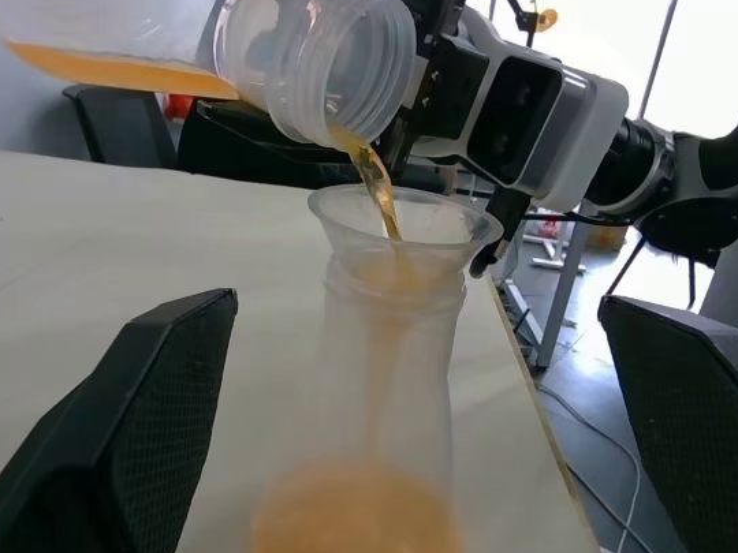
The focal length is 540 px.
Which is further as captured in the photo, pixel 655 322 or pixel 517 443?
pixel 517 443

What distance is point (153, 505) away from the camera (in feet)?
0.22

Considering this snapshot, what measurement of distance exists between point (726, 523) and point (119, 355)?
8.0cm

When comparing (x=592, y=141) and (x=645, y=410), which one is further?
(x=592, y=141)

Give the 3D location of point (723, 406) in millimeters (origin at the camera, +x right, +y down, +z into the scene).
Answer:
(45, 16, 66)

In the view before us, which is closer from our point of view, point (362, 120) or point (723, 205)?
point (362, 120)

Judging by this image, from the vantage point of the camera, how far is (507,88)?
0.20 metres

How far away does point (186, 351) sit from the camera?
0.255 ft

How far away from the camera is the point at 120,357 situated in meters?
0.07

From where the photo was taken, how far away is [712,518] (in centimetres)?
6.9

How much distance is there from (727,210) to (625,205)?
53 mm

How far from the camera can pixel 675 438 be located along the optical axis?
76 millimetres

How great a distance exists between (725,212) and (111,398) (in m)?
0.33

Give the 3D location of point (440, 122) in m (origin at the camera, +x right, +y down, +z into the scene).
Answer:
(0.026, -0.055, 0.191)

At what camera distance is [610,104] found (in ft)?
0.65

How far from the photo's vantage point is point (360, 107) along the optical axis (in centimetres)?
15.4

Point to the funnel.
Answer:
(406, 225)

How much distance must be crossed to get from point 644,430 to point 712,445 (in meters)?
0.02
